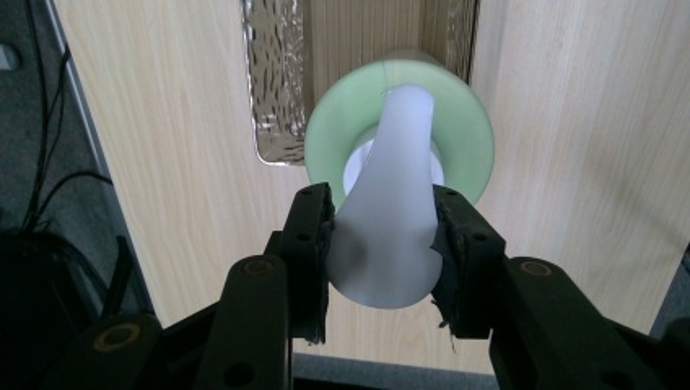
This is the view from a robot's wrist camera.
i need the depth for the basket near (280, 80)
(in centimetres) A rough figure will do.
roughly 32 centimetres
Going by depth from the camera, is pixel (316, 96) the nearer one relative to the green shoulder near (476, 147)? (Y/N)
N
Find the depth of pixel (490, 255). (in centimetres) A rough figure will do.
roughly 8 centimetres
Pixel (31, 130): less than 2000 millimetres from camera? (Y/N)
Y
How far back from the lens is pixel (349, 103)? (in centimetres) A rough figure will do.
roughly 17 centimetres
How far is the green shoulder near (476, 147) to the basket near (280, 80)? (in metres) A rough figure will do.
roughly 0.21 metres
